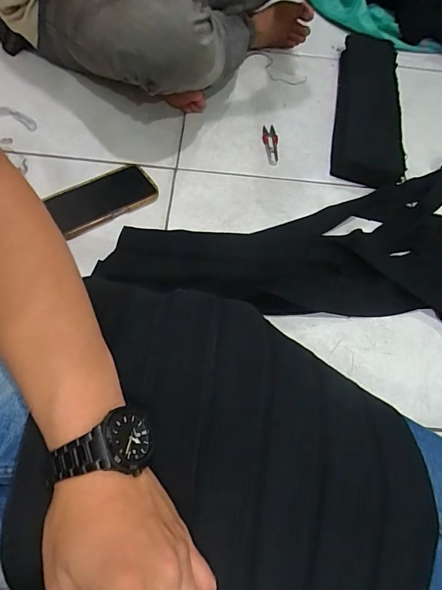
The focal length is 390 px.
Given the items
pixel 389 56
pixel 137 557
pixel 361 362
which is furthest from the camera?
pixel 389 56

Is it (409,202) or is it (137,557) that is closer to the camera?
(137,557)

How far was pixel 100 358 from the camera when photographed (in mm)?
272

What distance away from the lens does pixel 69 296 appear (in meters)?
0.269

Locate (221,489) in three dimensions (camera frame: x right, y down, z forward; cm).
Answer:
(0.0, 15.2, 30.6)

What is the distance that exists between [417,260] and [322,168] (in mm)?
222

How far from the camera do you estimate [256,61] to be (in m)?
0.799

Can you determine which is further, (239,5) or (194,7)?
(239,5)

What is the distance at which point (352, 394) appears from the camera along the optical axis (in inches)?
13.13

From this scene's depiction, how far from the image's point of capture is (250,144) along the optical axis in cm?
68.3

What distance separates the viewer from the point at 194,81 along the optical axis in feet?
1.756

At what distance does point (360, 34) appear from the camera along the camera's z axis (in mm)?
827

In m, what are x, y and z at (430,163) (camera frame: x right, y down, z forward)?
(0.358, -0.226, 0.669)

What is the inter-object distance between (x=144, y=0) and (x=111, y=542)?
0.557 metres

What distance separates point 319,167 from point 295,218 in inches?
4.72

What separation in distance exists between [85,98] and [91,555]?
2.482 ft

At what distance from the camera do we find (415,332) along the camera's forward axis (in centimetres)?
51.7

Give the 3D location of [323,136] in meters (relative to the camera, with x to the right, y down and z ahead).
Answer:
(0.178, -0.277, 0.682)

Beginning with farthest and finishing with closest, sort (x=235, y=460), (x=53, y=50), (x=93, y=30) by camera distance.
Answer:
(x=53, y=50)
(x=93, y=30)
(x=235, y=460)

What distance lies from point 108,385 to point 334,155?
22.01 inches

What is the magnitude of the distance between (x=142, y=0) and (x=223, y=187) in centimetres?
26.1

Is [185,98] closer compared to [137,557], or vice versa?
[137,557]

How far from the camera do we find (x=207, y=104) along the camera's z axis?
72.5 cm
